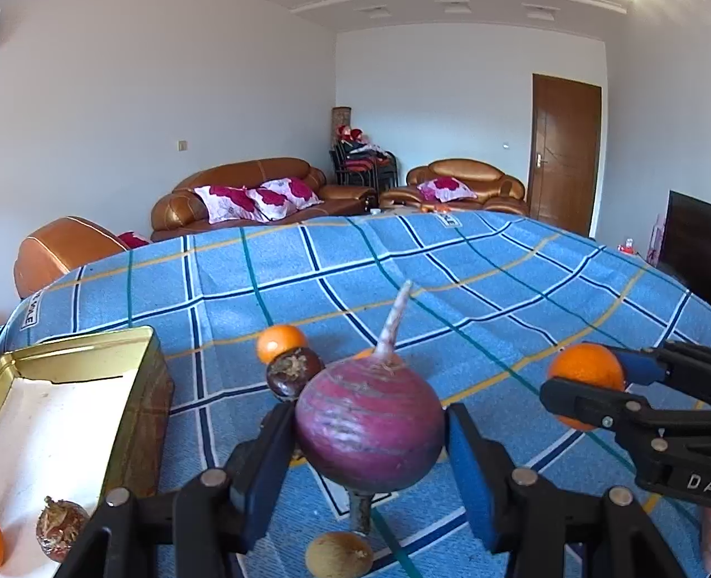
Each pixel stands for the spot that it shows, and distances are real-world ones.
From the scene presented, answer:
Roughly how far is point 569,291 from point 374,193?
11.306 ft

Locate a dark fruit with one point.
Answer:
[60,520]

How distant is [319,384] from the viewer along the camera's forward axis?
0.105 meters

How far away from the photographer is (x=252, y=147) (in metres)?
3.164

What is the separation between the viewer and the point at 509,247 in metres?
0.485

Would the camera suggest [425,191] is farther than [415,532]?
Yes

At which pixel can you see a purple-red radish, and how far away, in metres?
(371,428), 0.091 metres

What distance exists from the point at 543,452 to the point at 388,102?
459.3 cm

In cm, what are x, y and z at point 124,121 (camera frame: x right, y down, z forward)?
(-171.9, -130.4, 188.8)

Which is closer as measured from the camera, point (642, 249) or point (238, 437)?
point (238, 437)

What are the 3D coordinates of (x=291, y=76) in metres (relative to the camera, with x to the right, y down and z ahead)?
(-0.758, -2.491, 3.358)

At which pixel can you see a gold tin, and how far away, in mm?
(151, 367), 201 mm

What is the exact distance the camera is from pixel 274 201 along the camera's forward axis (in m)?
2.599

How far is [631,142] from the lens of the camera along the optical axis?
2548 millimetres

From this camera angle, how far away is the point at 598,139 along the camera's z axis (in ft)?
10.121

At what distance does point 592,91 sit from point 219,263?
461.4 cm

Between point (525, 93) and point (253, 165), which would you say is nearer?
point (253, 165)

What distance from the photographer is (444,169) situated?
363.8cm

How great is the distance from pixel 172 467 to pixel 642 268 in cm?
56.0

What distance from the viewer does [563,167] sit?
3435mm
